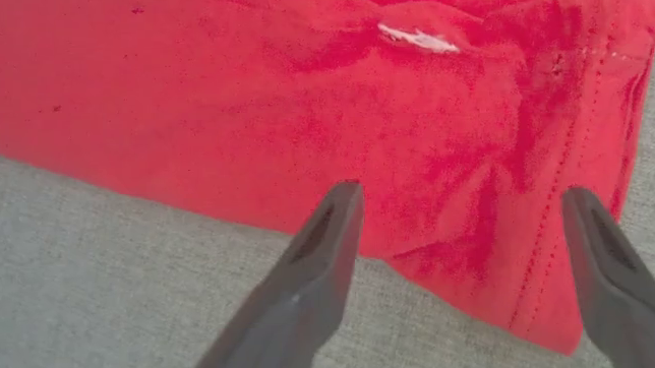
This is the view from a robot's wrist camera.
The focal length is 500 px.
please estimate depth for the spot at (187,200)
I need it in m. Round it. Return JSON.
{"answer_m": 0.19}
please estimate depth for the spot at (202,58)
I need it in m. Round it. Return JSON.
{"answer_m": 0.19}
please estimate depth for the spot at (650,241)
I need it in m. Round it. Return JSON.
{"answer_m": 0.13}
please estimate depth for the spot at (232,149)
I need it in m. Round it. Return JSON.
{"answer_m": 0.18}
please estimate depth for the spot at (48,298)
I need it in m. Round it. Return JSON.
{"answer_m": 0.21}
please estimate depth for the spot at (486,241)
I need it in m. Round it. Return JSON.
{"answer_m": 0.14}
